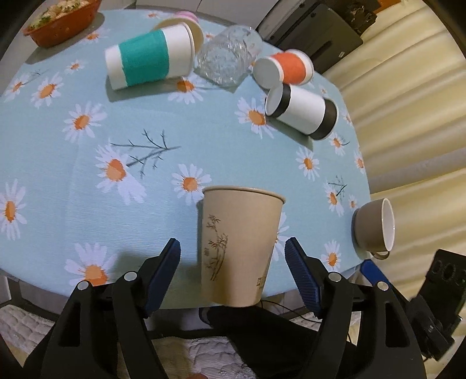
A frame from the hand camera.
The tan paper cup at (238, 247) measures 5.4 centimeters across.
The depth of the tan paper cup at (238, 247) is 11.7 centimeters.
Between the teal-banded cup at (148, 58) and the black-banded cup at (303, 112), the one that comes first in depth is the teal-banded cup.
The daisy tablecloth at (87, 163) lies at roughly 12.7 centimeters from the camera.
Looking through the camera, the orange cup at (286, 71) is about 21.6 centimeters away.
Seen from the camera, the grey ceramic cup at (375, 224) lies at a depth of 22.9 centimeters.
